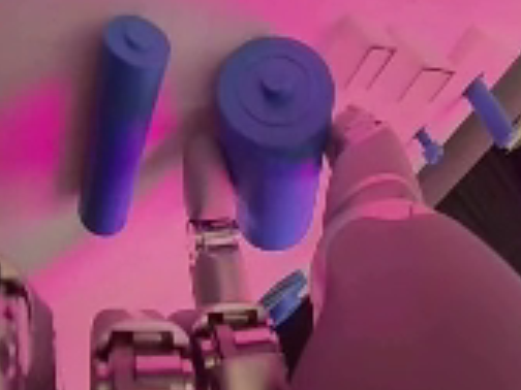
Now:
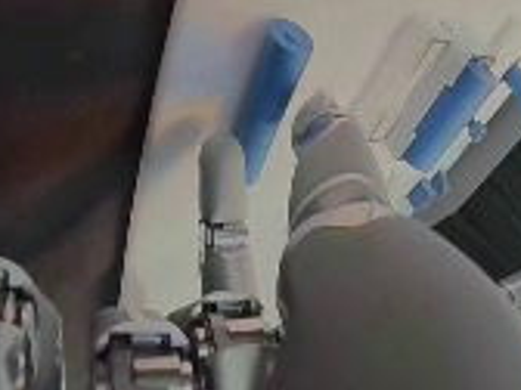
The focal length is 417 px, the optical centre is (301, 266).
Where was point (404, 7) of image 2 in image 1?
[339, 6]
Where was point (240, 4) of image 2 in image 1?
out of view
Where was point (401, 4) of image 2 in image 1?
[335, 2]
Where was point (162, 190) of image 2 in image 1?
[33, 229]
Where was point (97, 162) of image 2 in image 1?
out of view
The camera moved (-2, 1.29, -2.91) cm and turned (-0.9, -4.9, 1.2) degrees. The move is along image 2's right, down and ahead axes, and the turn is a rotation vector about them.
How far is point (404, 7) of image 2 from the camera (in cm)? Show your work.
Same point in image 1: (339, 6)
Lens distortion: too large to triangulate
Depth ~ 15.5 cm
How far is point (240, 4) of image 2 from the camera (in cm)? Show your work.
Same point in image 1: out of view, so can't triangulate
Depth ~ 10.5 cm
